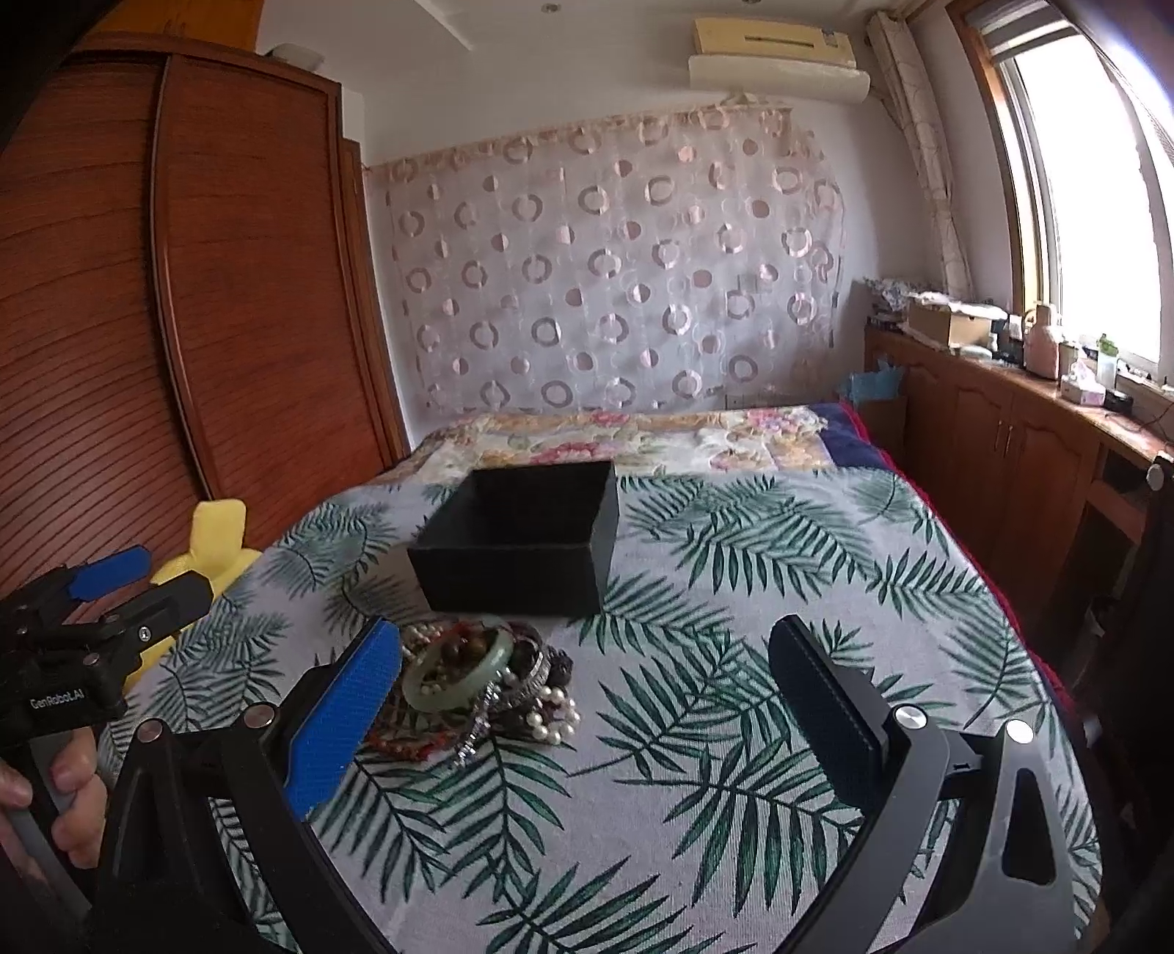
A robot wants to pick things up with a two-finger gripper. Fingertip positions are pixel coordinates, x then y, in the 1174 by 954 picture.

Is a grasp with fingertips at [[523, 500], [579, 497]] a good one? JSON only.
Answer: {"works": false, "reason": "too_narrow"}

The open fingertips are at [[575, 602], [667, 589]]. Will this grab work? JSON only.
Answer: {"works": false, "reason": "slips"}

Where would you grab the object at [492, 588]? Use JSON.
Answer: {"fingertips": [[578, 534], [639, 525]]}

